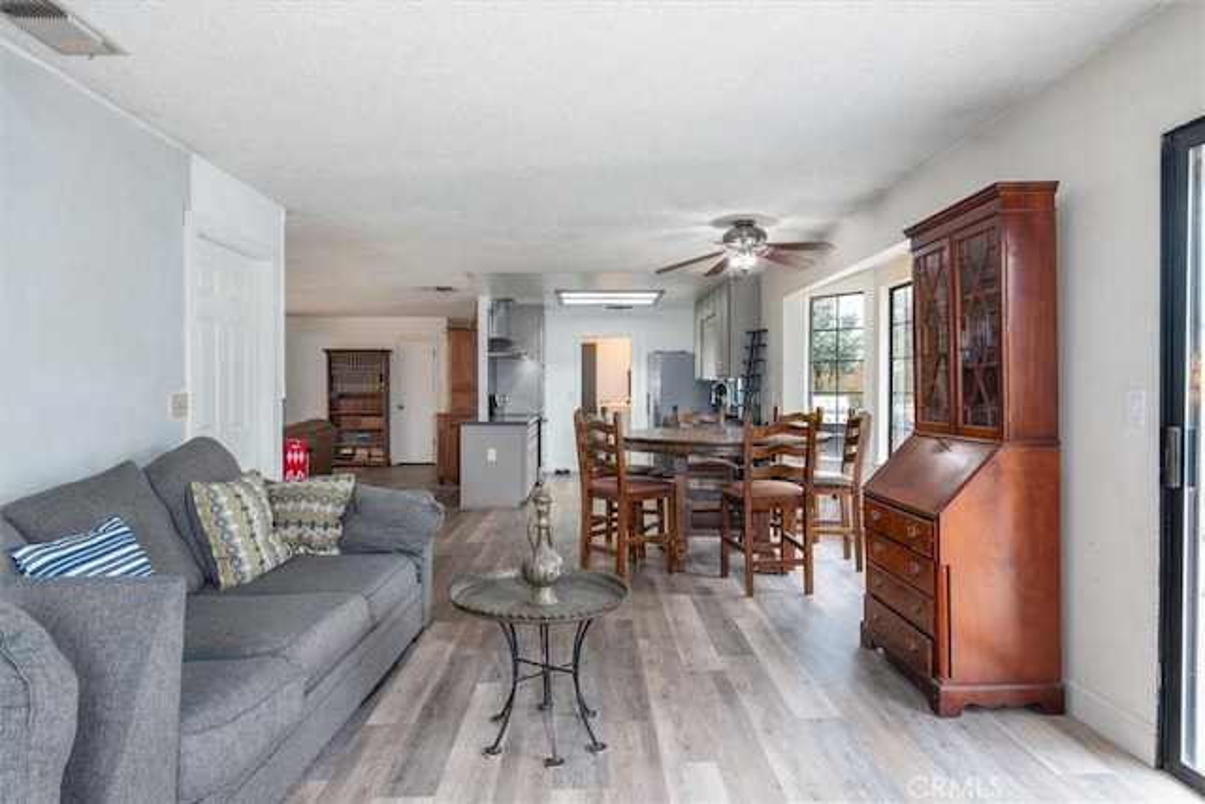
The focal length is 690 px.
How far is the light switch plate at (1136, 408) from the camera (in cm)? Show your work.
Endpoints: (1141, 389), (1140, 427)
Real size ≈ 12.2 cm
Size in pixels = √((1141 − 1140)² + (427 − 389)²) = 38 px
Distance = focal length × real size / size in pixels = 690 × 12.2 / 38 = 221.5 cm
